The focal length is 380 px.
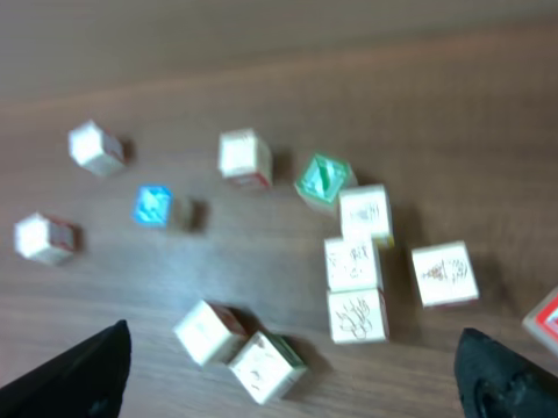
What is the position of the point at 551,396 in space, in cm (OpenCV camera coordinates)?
(4.5, 3.1, 6.0)

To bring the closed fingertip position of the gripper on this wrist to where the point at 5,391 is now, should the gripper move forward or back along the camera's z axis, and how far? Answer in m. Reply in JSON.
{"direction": "back", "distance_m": 0.031}

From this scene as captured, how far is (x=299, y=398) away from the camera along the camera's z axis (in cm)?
24.4

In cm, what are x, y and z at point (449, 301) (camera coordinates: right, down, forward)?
(9.4, 5.1, 20.3)

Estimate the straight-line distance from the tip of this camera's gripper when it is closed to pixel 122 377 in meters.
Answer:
0.042

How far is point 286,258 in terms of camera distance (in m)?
0.279

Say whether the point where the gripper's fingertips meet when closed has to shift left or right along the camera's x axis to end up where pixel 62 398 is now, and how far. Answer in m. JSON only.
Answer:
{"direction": "left", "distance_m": 0.043}

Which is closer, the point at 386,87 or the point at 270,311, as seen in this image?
the point at 270,311

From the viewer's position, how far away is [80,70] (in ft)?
1.495

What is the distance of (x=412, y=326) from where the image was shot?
0.232m

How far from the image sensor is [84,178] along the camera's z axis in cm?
39.2

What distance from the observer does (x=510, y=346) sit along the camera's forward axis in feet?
0.686

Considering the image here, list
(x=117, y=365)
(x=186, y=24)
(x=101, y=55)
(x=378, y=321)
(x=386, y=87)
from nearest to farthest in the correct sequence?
(x=117, y=365)
(x=378, y=321)
(x=386, y=87)
(x=186, y=24)
(x=101, y=55)

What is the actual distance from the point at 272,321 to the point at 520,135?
0.211 m

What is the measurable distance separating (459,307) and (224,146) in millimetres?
200

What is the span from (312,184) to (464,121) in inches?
4.64

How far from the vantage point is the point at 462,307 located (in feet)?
0.737

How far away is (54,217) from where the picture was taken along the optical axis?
0.390m

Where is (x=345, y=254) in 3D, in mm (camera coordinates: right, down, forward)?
(42, 28, 232)

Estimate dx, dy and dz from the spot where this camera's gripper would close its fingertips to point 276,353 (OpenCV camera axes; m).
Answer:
(-0.005, 0.053, 0.134)

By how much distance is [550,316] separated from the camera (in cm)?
18.2

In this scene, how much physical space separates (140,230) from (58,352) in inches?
4.93

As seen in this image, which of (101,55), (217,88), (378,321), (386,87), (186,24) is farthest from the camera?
(101,55)

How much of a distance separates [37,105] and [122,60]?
13.0cm

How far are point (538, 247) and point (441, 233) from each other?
56 mm

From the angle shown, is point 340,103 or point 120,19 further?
point 120,19

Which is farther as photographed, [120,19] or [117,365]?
[120,19]
